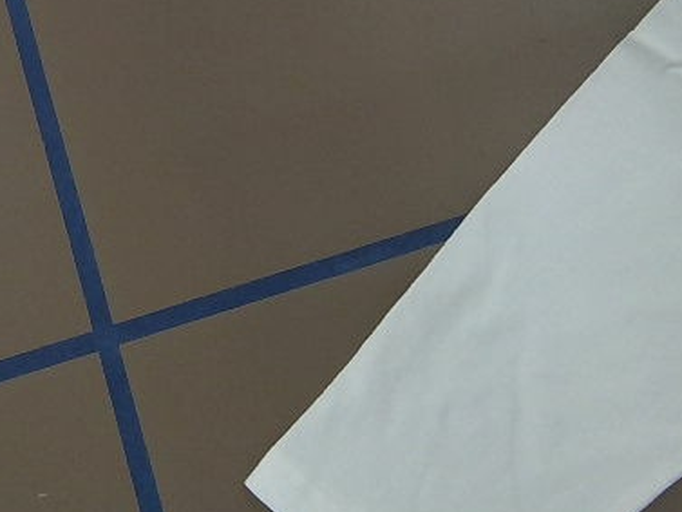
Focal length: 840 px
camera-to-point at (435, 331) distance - 0.407 meters
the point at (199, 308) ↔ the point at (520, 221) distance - 0.162 meters
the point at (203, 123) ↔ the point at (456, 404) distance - 0.183 meters
